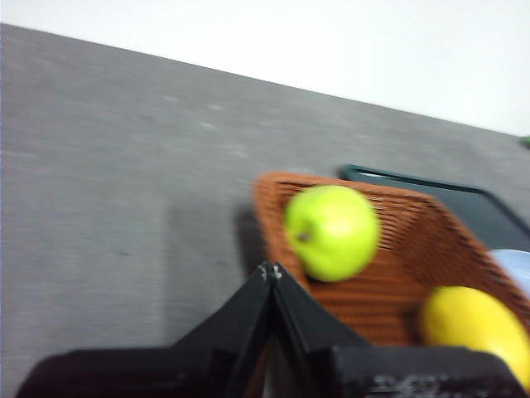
Q: lateral offset of the green apple from the gripper fingers?
A. 41 millimetres to the left
B. 41 millimetres to the right
A: B
Q: Tell me the sideways distance I'd have to cover to line up with the lemon seen at 460,315.
A. 123 millimetres to the left
B. 123 millimetres to the right
A: B
Q: The gripper needs to line up with the wicker basket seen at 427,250; what side-to-side move does that take?
A. 145 millimetres to the right
B. 145 millimetres to the left
A: A
Q: In the direction the gripper is pointing, how far off is the lemon seen at 460,315?
A. 89 millimetres
B. 190 millimetres
A: A
